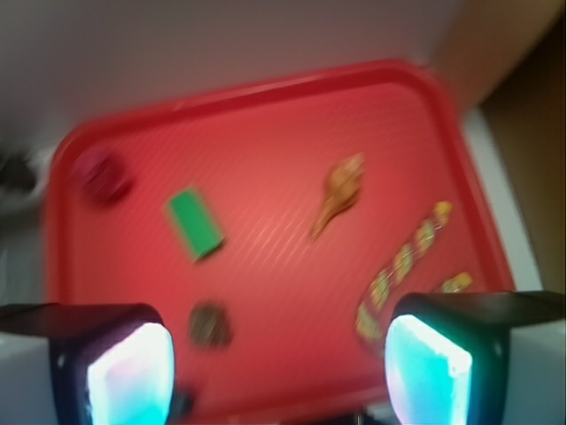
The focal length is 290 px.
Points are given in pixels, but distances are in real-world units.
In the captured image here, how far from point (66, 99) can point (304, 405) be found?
0.352 metres

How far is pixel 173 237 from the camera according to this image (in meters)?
0.273

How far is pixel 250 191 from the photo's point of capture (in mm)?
280

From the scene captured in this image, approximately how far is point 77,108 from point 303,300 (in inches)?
11.40

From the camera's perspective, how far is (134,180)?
28.8 cm

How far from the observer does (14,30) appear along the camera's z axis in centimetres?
19.4

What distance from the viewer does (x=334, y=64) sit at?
29.0cm

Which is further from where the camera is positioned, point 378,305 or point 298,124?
point 298,124

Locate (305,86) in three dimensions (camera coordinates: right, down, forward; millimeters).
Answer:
(36, -133, 294)

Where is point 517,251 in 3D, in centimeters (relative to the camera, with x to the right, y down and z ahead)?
(23.6, 3.3, 25.9)

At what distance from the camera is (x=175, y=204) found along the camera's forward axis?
0.884 ft

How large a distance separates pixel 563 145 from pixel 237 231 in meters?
0.284

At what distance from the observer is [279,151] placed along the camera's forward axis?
287 millimetres

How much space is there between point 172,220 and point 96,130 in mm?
128

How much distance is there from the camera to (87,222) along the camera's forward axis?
0.280 m

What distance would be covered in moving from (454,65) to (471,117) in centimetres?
5.8

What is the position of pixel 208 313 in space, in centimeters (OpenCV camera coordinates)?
(-5.0, 8.1, 24.1)

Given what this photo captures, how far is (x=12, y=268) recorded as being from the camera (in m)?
0.277

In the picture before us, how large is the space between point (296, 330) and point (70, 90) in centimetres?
30.4

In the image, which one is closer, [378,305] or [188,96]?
[378,305]
